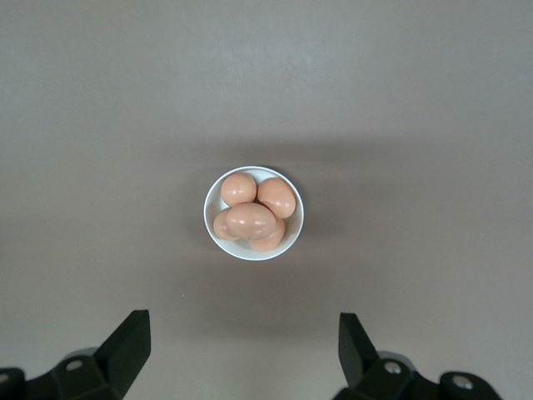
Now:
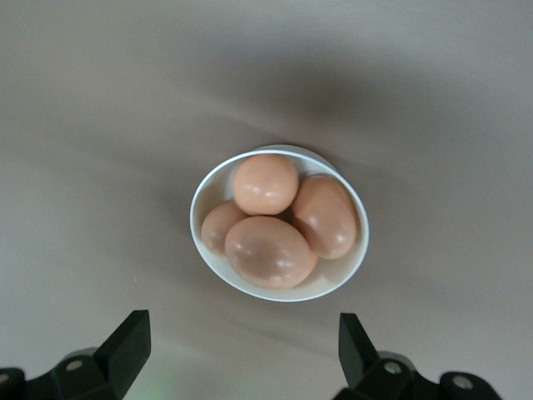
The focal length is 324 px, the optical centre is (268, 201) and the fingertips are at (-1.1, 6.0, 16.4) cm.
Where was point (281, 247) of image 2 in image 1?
[256, 214]
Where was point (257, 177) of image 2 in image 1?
[232, 185]
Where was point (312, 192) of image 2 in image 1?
[265, 186]
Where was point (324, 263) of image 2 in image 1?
[289, 227]
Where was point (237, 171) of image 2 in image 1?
[222, 187]
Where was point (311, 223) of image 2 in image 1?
[268, 201]
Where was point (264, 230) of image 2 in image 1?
[244, 208]
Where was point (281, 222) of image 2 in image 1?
[252, 203]
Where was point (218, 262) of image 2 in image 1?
[229, 246]
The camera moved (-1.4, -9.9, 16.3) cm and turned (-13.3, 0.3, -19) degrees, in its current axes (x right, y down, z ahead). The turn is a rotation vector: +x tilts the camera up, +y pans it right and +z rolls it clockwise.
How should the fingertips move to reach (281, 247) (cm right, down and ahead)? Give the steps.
Match in image 1: (256, 214)
Lens distortion: small
Corrected for the turn = (256, 214) rotated by (13.3, -0.3, 19) degrees = (263, 134)
Shift in y = 134 − 247 = -113 px
Pixels from centre = 134 − 201 = -67 px
Depth = (focal length × move down − pixels from centre × move ahead) ÷ shift = (324 × (-9.9) − (-67) × 16.3) ÷ (-113) = (-3207.6 − (-1092.1)) ÷ (-113) = -2115.5 ÷ (-113) = 18.7 cm
Right of the camera = (x − centre x) × depth ÷ focal length = (281 − 268) × 18.7 ÷ 324 = 0.8 cm
Down from the camera = (y − centre y) × depth ÷ focal length = (247 − 201) × 18.7 ÷ 324 = 2.7 cm
From the fingertips = (right, down, depth) − fingertips = (0.8, 2.7, 18.7) − (-1.1, 6.0, 16.4) = (1.9, -3.3, 2.3) cm
Between the fingers? no
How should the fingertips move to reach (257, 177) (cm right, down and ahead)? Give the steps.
Match in image 1: (232, 185)
Lens distortion: small
Corrected for the turn = (232, 185) rotated by (13.3, -0.3, 19) degrees = (249, 97)
Shift in y = 97 − 177 = -80 px
Pixels from centre = 97 − 201 = -104 px
Depth = (focal length × move down − pixels from centre × move ahead) ÷ shift = (324 × (-9.9) − (-104) × 16.3) ÷ (-80) = (-3207.6 − (-1695.2)) ÷ (-80) = -1512.4 ÷ (-80) = 18.9 cm
Right of the camera = (x − centre x) × depth ÷ focal length = (257 − 268) × 18.9 ÷ 324 = -0.6 cm
Down from the camera = (y − centre y) × depth ÷ focal length = (177 − 201) × 18.9 ÷ 324 = -1.4 cm
From the fingertips = (right, down, depth) − fingertips = (-0.6, -1.4, 18.9) − (-1.1, 6.0, 16.4) = (0.5, -7.4, 2.5) cm
Between the fingers? no
